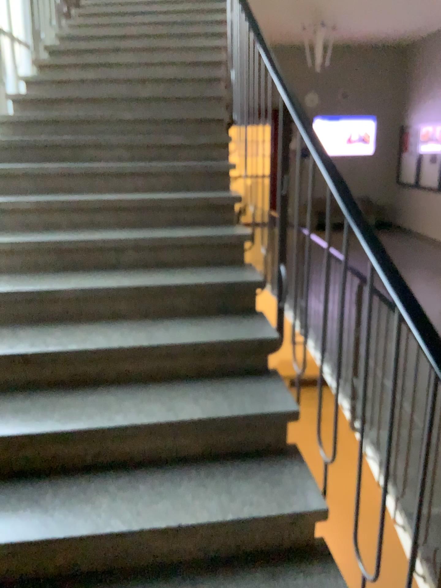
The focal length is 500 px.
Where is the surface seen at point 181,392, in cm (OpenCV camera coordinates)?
(-14, 39, 187)

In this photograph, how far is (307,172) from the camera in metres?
1.63

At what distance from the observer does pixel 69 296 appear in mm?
2188

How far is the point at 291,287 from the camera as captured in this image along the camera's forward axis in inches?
72.4

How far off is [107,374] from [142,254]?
706 mm

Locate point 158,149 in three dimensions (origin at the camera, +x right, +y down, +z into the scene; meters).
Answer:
(-0.39, -0.89, 3.23)

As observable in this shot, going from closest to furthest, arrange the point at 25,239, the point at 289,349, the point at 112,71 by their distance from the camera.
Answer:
the point at 289,349, the point at 25,239, the point at 112,71

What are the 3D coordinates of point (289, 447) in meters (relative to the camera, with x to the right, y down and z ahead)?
(0.25, 0.57, 1.78)

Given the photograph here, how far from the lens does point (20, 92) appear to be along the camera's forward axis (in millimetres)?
3701

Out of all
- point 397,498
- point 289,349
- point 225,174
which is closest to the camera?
point 397,498

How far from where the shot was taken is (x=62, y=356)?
6.24 ft

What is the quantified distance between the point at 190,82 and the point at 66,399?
2.92m

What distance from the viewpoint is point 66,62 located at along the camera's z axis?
4.14m

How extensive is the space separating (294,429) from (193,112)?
256cm

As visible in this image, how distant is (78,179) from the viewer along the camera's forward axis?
115 inches

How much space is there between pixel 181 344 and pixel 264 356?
339mm

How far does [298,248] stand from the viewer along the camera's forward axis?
1.76 meters

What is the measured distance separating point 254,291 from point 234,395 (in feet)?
1.81

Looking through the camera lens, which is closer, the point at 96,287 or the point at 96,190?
the point at 96,287

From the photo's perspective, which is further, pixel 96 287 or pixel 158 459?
pixel 96 287

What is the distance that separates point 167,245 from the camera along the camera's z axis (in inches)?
96.3

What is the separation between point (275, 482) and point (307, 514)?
143 mm

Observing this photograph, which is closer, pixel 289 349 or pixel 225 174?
pixel 289 349
